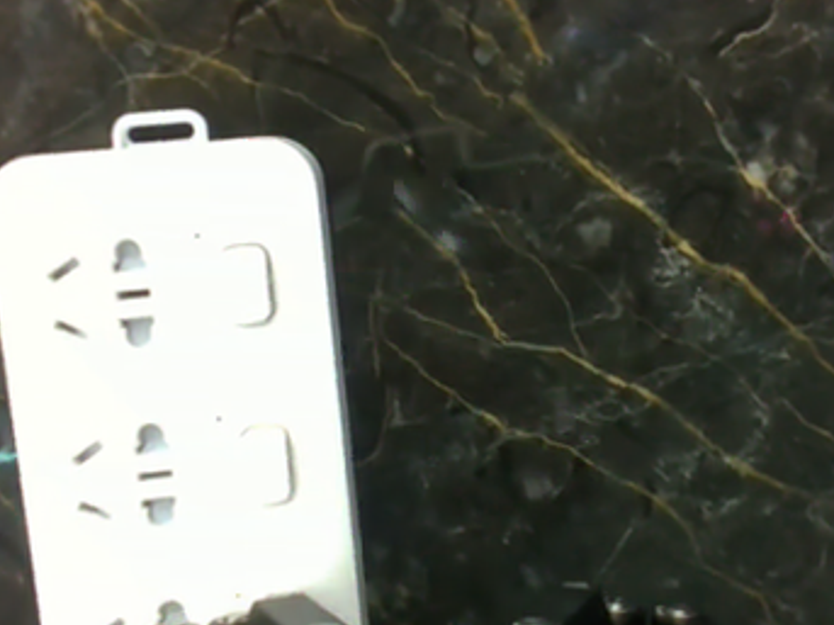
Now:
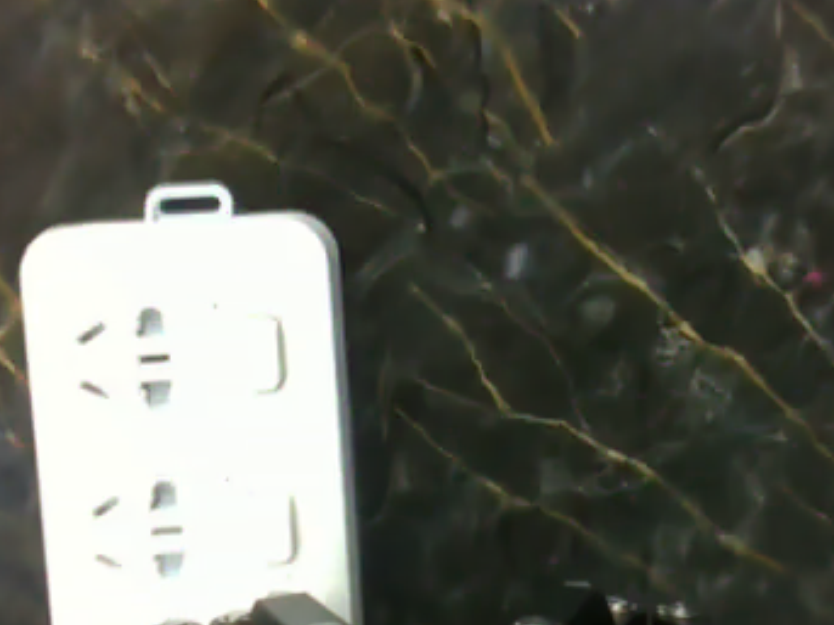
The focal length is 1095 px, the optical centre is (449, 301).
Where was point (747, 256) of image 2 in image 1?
[747, 170]
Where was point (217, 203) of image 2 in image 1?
[190, 129]
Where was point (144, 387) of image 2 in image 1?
[124, 325]
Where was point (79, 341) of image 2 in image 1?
[50, 278]
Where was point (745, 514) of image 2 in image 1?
[749, 436]
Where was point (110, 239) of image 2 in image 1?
[78, 168]
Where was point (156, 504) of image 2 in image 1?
[142, 448]
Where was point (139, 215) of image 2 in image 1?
[107, 144]
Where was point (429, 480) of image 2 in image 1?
[425, 414]
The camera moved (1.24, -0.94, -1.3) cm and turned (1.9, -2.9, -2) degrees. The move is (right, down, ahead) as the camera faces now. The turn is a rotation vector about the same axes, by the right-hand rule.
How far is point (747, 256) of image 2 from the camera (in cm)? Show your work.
Same point in image 1: (747, 170)
Lens distortion: small
Corrected for the turn = (747, 170) rotated by (-1.9, 2.9, 2) degrees = (810, 217)
Parallax in x = 810 - 747 = 63 px
Pixels from centre = 810 - 449 = 361 px
Depth = (focal length · move right - pixels from centre · move ahead) / parallax = (1095 · 1.24 - 361 · (-1.3)) / 63 = (1357.8 - (-469.3)) / 63 = 1827.1 / 63 = 29.0 cm
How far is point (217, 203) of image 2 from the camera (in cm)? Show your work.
Same point in image 1: (190, 129)
Lens distortion: small
Corrected for the turn = (190, 129) rotated by (-1.9, 2.9, 2) degrees = (254, 160)
Parallax in y = 160 - 203 = -43 px
Pixels from centre = 160 - 301 = -141 px
Depth = (focal length · move down - pixels from centre · move ahead) / parallax = (1095 · (-0.94) - (-141) · (-1.3)) / (-43) = (-1029.3 - 183.3) / (-43) = -1212.6 / (-43) = 28.2 cm
